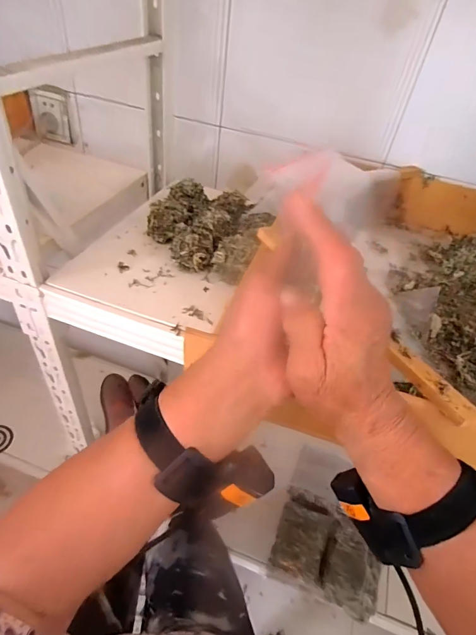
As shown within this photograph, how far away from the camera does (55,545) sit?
21.8 cm

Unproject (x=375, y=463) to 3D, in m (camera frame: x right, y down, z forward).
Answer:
(0.085, 0.092, 0.228)

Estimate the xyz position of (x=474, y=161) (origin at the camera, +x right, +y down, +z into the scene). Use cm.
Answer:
(42.3, -27.2, 72.4)

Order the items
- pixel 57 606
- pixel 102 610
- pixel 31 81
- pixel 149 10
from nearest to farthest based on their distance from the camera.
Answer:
pixel 57 606 → pixel 31 81 → pixel 102 610 → pixel 149 10

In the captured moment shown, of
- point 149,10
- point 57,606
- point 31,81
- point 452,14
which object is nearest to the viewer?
point 57,606

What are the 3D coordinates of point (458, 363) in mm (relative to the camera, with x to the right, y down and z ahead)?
(256, 57, 444)

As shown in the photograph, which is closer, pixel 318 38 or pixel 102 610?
pixel 102 610

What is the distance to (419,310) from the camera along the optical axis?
19.43 inches

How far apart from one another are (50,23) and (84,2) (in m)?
0.087

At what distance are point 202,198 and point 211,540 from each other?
528 mm

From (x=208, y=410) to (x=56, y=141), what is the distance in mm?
767

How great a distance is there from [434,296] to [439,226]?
0.880 ft

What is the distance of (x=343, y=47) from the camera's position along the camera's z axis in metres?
0.653

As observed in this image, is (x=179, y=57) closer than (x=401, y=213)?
Yes

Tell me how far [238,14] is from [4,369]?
1.142 meters

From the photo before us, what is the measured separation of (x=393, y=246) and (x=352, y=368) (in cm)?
49.0

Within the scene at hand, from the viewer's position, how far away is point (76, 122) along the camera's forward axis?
772 millimetres

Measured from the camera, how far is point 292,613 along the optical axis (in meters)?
0.864

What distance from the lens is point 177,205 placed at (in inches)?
21.77

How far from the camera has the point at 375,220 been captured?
658mm

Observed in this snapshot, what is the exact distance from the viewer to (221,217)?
21.50 inches

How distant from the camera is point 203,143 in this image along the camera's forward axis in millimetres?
735

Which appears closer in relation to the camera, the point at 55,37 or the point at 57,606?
the point at 57,606
